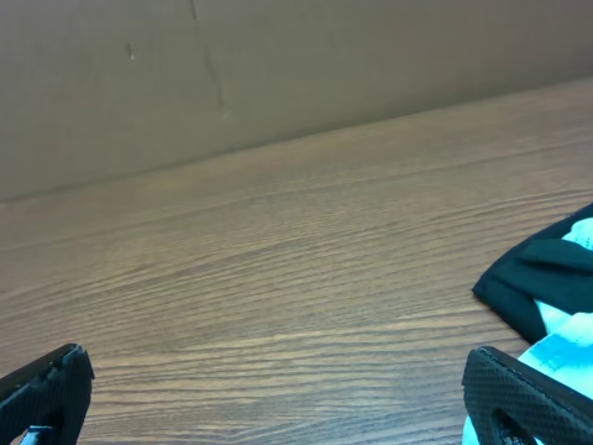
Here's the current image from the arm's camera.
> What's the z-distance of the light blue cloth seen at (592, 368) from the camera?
roughly 21.7 centimeters
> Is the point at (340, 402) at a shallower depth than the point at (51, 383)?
no
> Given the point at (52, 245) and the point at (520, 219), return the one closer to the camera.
the point at (520, 219)
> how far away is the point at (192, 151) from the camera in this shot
roughly 62.7 centimeters
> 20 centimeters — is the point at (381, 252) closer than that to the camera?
no
